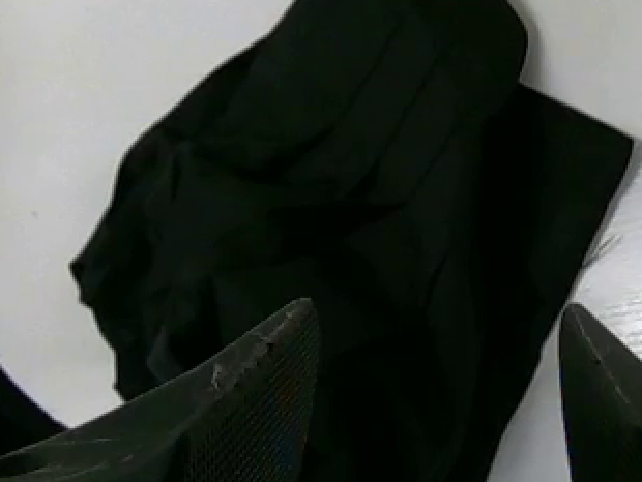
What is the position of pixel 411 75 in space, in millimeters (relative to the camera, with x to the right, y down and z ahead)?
(51, -93, 451)

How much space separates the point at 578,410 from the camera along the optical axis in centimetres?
11.1

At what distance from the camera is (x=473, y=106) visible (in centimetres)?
41.7

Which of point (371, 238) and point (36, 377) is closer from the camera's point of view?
point (371, 238)

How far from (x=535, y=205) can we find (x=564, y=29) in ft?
0.330

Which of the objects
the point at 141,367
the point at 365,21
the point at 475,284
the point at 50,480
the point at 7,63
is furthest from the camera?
the point at 7,63

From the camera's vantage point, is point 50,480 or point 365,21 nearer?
point 50,480

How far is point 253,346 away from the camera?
0.124 m

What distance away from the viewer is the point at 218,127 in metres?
0.580

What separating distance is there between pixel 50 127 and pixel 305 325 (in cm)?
67.4

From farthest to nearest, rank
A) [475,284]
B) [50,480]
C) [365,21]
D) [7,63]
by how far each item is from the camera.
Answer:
[7,63] → [365,21] → [475,284] → [50,480]

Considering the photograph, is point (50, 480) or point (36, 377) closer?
point (50, 480)

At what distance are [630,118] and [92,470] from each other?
1.233 feet

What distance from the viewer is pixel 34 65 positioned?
31.32 inches

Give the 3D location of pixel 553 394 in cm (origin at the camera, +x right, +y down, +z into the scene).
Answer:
(12.2, 8.1, 41.5)

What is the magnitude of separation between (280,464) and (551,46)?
14.41 inches

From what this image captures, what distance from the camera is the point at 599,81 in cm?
41.3

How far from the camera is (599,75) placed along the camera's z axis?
41.4 centimetres

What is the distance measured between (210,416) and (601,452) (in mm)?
46

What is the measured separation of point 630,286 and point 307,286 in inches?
6.37

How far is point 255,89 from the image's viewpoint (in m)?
0.547

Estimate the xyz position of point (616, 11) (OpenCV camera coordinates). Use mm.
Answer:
(156, -123, 411)

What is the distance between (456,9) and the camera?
1.461 feet
